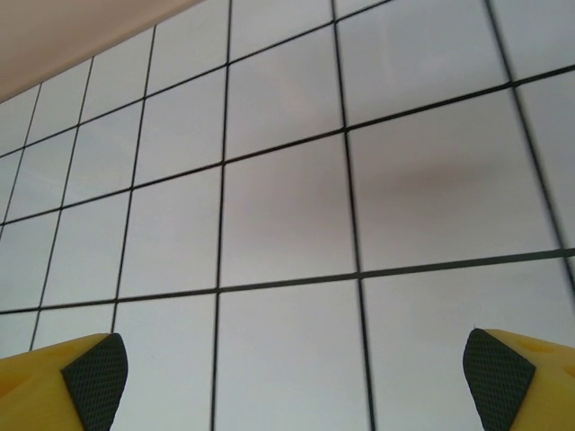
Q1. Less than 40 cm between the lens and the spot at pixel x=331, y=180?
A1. yes

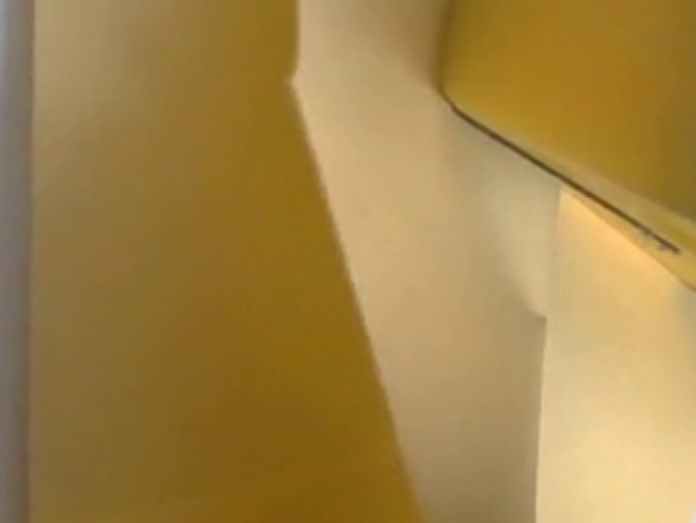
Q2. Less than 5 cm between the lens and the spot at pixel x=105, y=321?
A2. no

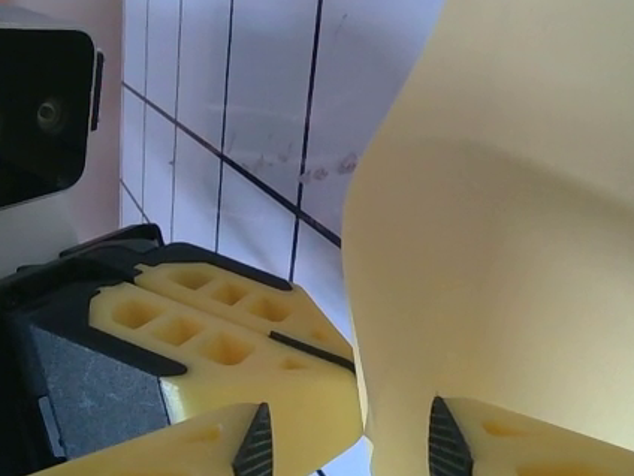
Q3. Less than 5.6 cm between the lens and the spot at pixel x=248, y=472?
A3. no

